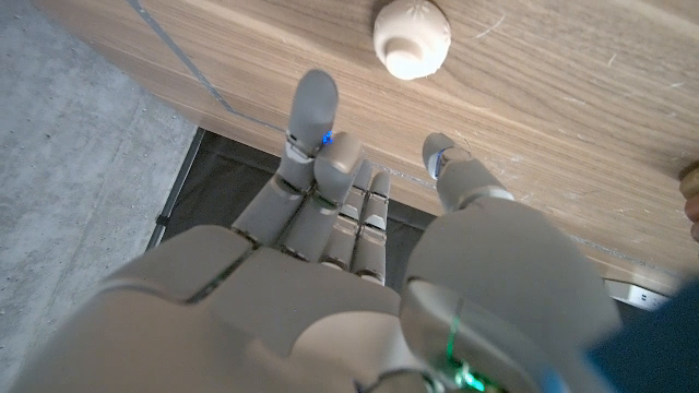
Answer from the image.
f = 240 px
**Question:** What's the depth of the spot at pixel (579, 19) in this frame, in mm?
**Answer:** Roughly 126 millimetres

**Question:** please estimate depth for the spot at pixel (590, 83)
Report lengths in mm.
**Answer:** Roughly 157 millimetres

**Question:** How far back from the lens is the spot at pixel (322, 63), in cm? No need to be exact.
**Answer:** Roughly 23 centimetres

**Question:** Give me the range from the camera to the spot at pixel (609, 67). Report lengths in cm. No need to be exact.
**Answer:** Roughly 14 centimetres

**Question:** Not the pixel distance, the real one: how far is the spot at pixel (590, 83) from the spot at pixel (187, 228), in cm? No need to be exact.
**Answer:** Roughly 83 centimetres

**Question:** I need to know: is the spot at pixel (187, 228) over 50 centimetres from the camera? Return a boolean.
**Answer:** True

